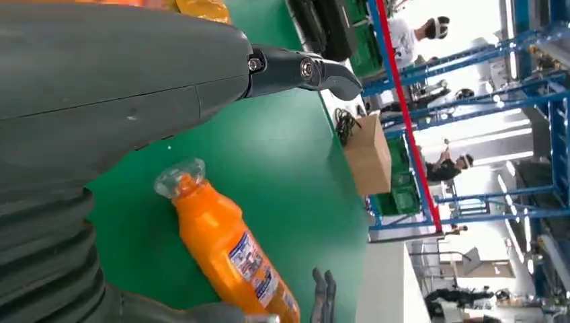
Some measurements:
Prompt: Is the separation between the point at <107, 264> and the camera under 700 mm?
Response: yes

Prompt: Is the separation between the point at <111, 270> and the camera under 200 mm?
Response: no

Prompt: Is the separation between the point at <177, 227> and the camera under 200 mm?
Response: no

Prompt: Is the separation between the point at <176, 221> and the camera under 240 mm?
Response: no

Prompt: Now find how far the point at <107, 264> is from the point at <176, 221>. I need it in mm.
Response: 95

